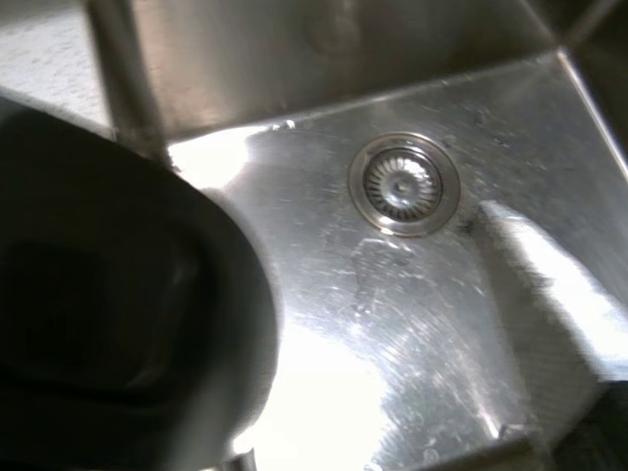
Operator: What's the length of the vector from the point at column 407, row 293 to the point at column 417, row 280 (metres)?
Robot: Roughly 0.017 m.
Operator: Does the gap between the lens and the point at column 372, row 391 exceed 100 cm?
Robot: No.
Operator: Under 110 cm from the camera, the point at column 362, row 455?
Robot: Yes.
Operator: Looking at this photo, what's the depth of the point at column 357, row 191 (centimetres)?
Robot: Roughly 55.3 cm.
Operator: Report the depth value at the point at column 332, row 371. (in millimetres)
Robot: Roughly 482 mm.
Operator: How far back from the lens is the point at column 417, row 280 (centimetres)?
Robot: Roughly 52.7 cm.
